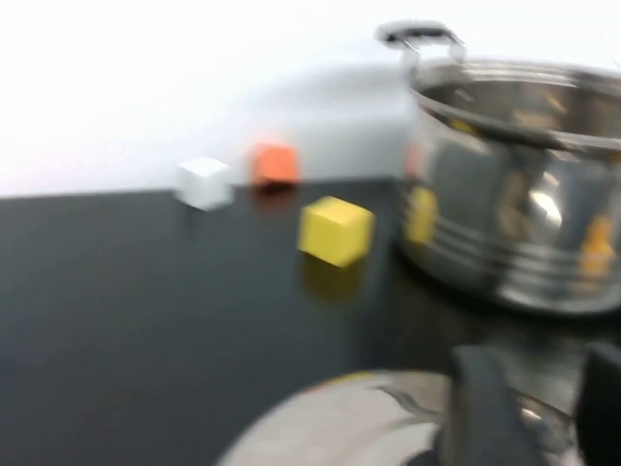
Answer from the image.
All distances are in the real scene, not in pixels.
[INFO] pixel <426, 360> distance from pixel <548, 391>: 68 millimetres.
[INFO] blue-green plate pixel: Not in the image.
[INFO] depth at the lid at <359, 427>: 286 millimetres.
